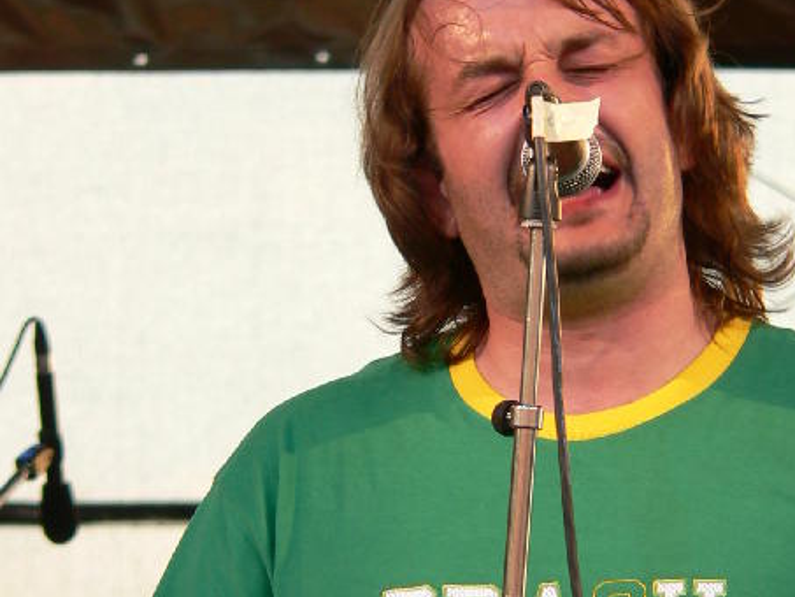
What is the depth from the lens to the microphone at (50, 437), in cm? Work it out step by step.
Edges: (44, 326), (54, 543)
True size across the view ≈ 25.8 cm
Apparent size = √((54 − 44)² + (543 − 326)²) = 217 px
Focal length ≈ 9130 px
Distance = focal length × true size / apparent size = 9130 × 25.8 / 217 = 1085.5 cm
